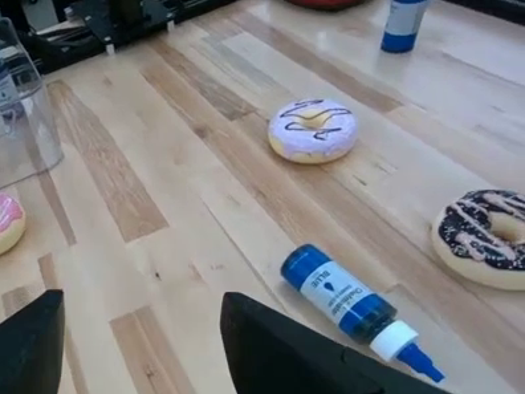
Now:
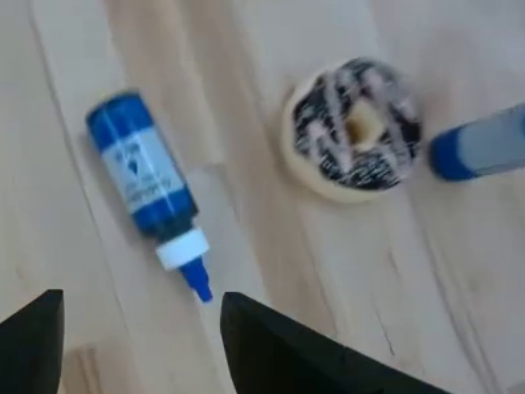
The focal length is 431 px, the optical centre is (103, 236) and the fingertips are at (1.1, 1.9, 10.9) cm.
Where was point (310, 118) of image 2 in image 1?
[455, 232]
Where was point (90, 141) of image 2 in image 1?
[288, 285]
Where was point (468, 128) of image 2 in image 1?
out of view
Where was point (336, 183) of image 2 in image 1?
[509, 270]
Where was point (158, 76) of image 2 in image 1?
[320, 239]
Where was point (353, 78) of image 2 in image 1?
[475, 202]
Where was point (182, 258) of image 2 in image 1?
[396, 346]
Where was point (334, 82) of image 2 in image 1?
[461, 207]
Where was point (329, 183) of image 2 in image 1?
[503, 272]
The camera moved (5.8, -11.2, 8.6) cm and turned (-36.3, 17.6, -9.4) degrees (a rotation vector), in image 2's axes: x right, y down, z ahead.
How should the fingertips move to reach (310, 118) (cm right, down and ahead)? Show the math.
In image 1: (455, 232)
Lens distortion: small
Without the rotation = (455, 232) rotated by (36.3, -17.6, 9.4) degrees = (330, -1)
Shift in y = -1 − 118 = -119 px
Pixels from centre = -1 − 236 = -237 px
Depth = (focal length × move down − pixels from centre × move ahead) ÷ shift = (431 × (-11.2) − (-237) × 8.6) ÷ (-119) = (-4827.2 − (-2038.2)) ÷ (-119) = -2789 ÷ (-119) = 23.4 cm
Right of the camera ≈ 11.4 cm
Down from the camera ≈ -6.4 cm
From the fingertips = (right, down, depth) − fingertips = (11.4, -6.4, 23.4) − (1.1, 1.9, 10.9) = (10.3, -8.3, 12.5) cm
If I closed now, would that point be between the fingertips? no
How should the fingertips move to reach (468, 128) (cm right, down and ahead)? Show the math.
In image 1: out of view, so can't triangulate
Depth by eye ≈ 25.5 cm
Right of the camera ≈ 21.9 cm
Down from the camera ≈ -6.5 cm
From the fingertips = (right, down, depth) − fingertips = (21.9, -6.5, 25.5) − (1.1, 1.9, 10.9) = (20.8, -8.4, 14.6) cm
If I closed now, would that point be between the fingertips? no
